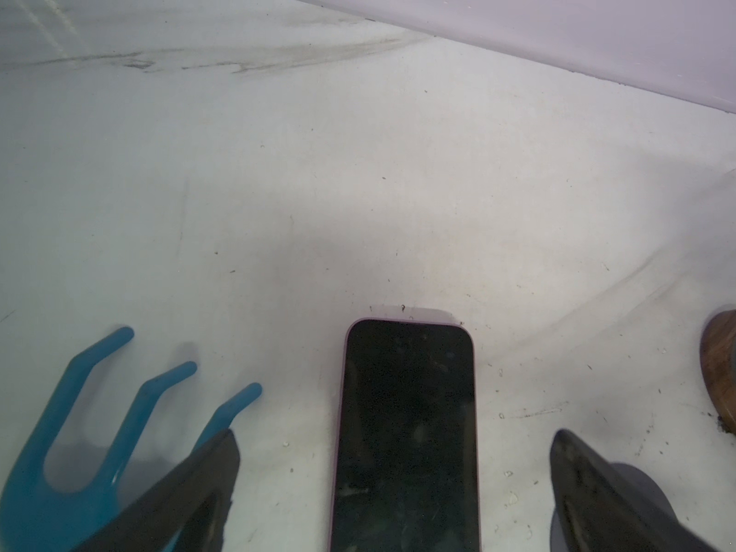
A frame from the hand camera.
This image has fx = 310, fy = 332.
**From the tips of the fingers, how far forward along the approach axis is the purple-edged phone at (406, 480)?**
For the fingertips to be even with the purple-edged phone at (406, 480), the arm must advance 2.8 cm.

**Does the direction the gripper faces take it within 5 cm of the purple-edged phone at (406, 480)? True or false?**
false

